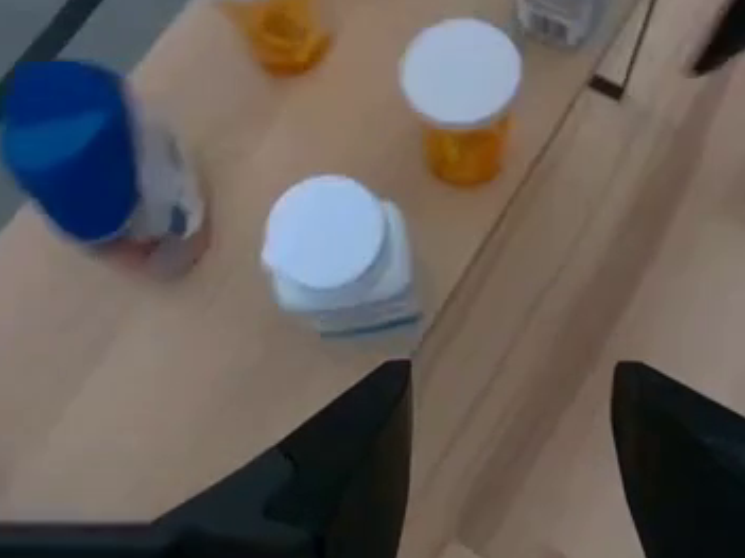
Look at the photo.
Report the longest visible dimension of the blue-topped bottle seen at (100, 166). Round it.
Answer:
Roughly 4 inches
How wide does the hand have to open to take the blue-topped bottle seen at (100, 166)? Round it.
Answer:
Roughly 2 inches
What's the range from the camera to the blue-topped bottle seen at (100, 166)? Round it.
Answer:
Roughly 9 inches
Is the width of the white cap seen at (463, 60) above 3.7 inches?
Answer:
No
